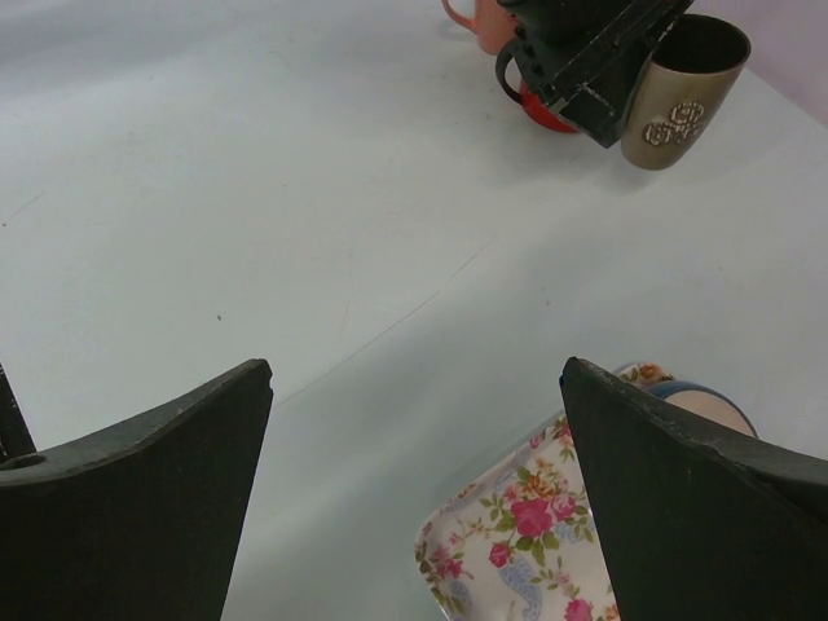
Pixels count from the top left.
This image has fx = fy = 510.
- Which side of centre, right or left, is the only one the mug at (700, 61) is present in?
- right
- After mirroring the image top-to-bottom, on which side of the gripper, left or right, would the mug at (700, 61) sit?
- right
